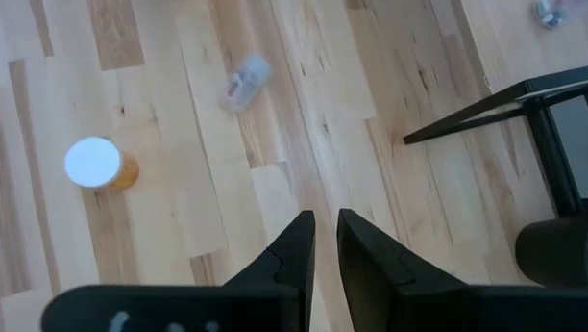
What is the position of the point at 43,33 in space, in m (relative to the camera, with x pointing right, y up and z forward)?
(-0.276, 0.146, 0.345)

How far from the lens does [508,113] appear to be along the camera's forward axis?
17.35 inches

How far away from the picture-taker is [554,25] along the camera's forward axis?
28.5 centimetres

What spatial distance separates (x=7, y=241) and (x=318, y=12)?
433mm

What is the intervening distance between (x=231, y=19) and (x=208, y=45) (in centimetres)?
4.6

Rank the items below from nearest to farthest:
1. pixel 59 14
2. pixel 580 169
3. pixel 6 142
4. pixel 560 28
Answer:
pixel 560 28 < pixel 6 142 < pixel 59 14 < pixel 580 169

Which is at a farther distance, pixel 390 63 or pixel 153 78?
pixel 390 63

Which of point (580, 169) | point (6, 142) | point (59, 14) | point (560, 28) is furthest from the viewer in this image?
point (580, 169)

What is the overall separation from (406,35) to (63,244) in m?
0.485

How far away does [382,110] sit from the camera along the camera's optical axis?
15.98 inches

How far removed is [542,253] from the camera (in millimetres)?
366

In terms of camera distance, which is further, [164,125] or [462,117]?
[164,125]

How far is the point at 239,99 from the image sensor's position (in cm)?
37.4

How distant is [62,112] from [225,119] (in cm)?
17.2

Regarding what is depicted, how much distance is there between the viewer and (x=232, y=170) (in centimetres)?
36.0

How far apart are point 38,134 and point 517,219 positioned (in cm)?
59.2

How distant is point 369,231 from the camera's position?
8.5 centimetres

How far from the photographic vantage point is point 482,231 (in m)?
0.406

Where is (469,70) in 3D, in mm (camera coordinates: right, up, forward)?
(250, 135, 440)

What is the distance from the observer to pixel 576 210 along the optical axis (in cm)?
41.1

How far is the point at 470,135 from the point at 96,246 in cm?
47.7

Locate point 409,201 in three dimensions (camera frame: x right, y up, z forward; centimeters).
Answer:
(14.7, -4.5, 39.3)

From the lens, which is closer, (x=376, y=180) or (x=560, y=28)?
(x=560, y=28)
